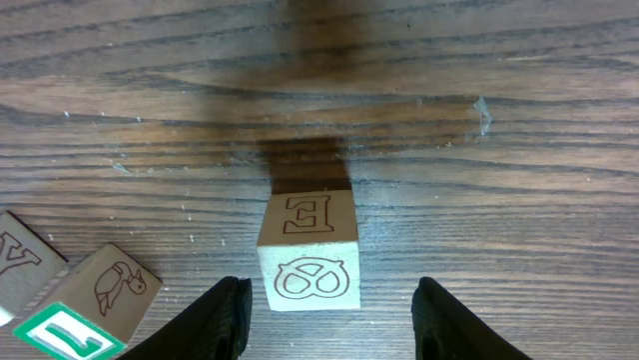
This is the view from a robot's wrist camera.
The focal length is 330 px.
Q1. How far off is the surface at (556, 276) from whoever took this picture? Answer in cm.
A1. 13.8 cm

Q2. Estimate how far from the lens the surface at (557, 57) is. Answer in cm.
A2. 9.6 cm

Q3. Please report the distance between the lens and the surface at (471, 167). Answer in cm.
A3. 11.4 cm

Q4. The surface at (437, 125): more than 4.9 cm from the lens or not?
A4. yes

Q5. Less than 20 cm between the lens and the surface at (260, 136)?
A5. yes

